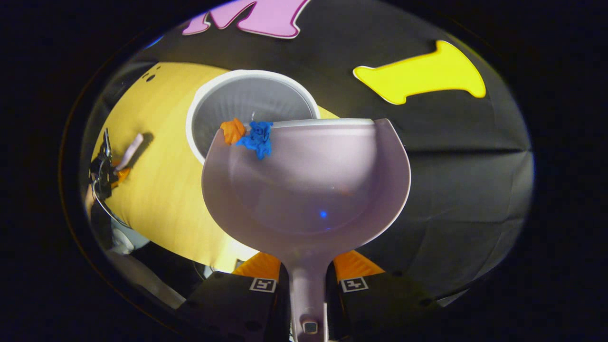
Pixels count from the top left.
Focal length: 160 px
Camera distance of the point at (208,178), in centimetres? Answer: Approximately 13.7 centimetres.
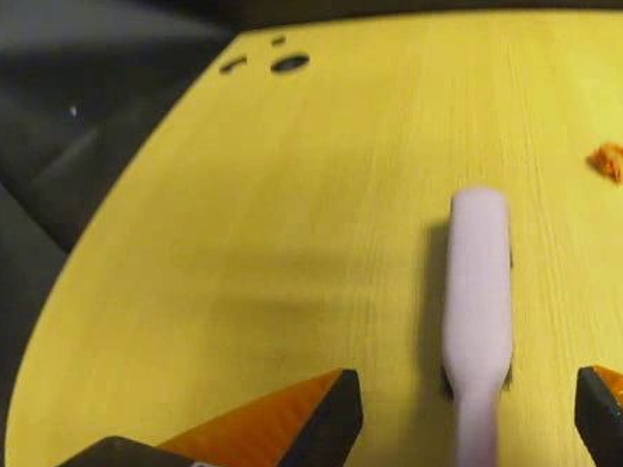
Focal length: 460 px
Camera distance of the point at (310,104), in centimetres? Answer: Approximately 45.7 centimetres.
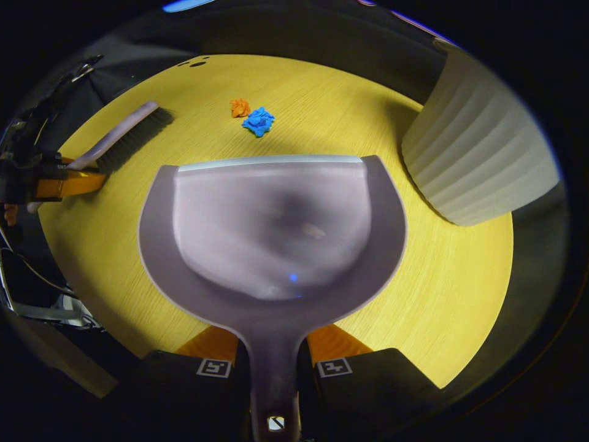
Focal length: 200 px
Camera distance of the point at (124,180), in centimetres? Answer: Approximately 19.2 centimetres.
